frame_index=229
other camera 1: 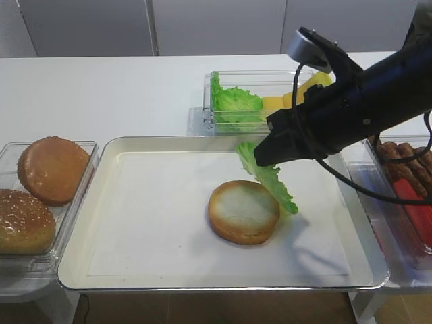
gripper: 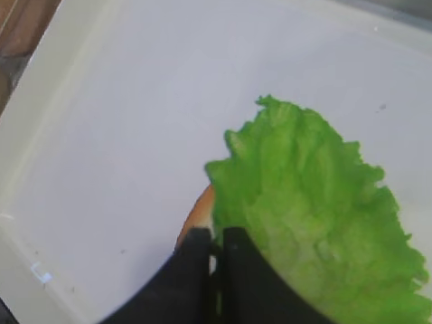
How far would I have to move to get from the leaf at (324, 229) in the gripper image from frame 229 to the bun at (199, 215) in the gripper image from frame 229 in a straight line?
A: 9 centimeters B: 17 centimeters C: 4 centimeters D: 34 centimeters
A
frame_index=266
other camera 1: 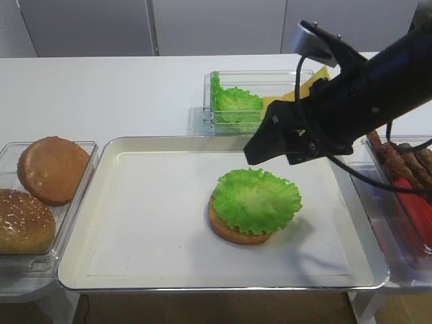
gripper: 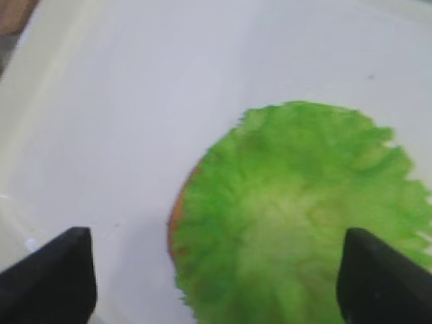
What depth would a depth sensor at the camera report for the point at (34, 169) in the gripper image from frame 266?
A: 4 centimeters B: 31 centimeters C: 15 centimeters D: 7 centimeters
B
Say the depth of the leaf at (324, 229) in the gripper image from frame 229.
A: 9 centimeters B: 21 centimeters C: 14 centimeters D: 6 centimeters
C
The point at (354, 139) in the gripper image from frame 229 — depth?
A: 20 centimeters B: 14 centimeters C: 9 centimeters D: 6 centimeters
A
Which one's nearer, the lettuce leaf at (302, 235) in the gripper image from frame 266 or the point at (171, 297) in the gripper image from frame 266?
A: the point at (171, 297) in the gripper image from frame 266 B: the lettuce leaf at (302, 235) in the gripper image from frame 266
B
